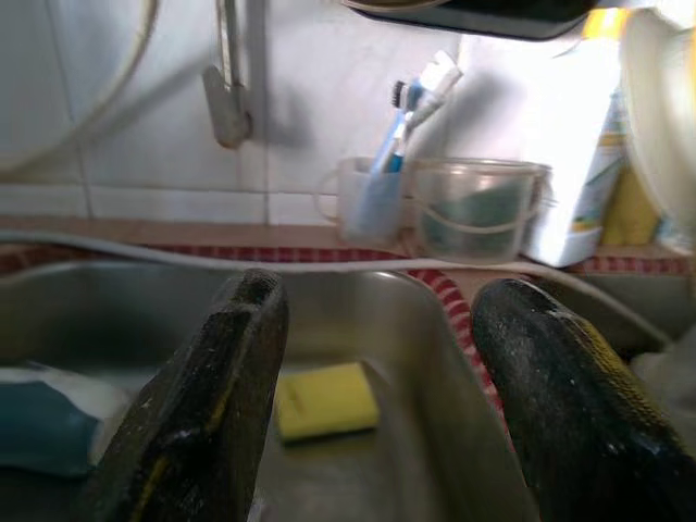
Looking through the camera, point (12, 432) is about 13.3 in away.
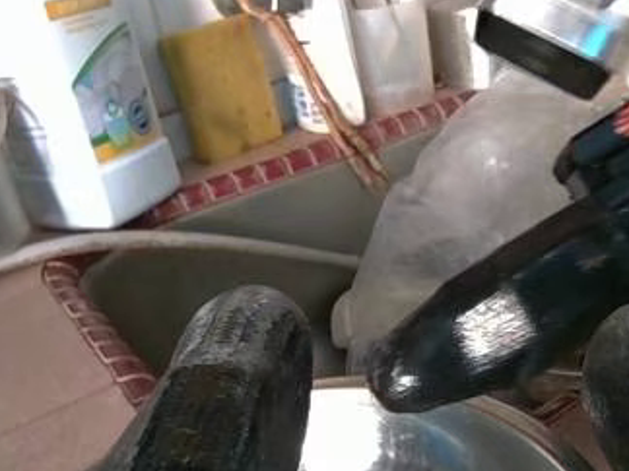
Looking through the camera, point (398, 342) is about 7.4 in away.
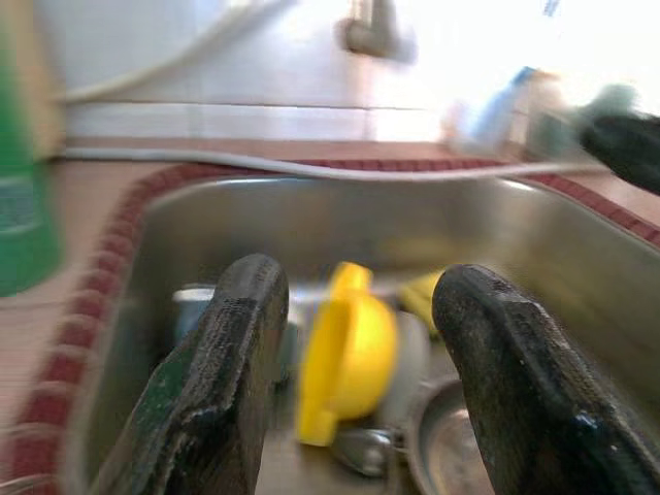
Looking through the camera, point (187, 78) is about 15.8 in away.
